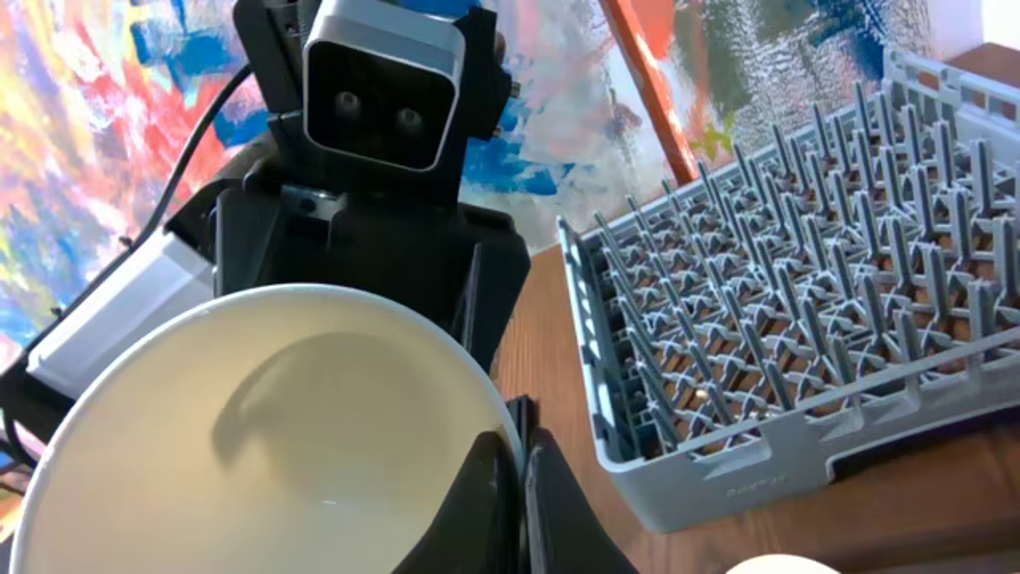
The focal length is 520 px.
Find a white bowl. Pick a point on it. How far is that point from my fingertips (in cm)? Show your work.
Where the fingertips would meet: at (504, 474), depth ≈ 9.5 cm
White bowl: at (260, 445), depth ≈ 11.4 cm
Ahead = object depth - fingertip depth = 11.4 - 9.5 = 1.9 cm
Right of the fingertips ≈ -5.4 cm
Down from the fingertips ≈ 0.1 cm
Total distance = √(ahead² + right² + down²) = √(1.9² + (-5.4)² + 0.1²) = 5.7 cm
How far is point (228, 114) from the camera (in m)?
0.848
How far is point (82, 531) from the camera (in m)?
0.089
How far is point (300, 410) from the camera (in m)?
0.114
